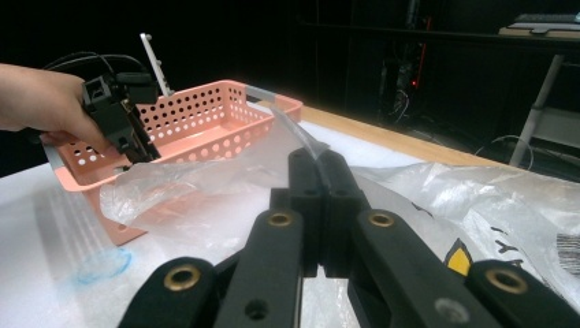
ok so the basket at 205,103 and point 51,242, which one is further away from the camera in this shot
The basket at 205,103.
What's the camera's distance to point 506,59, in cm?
139.8 centimeters.
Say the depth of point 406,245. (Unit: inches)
2.5 inches.
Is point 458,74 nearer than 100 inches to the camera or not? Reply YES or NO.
YES.
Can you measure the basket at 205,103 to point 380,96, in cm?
144.7 centimeters.
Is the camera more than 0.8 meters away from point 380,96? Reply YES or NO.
YES.
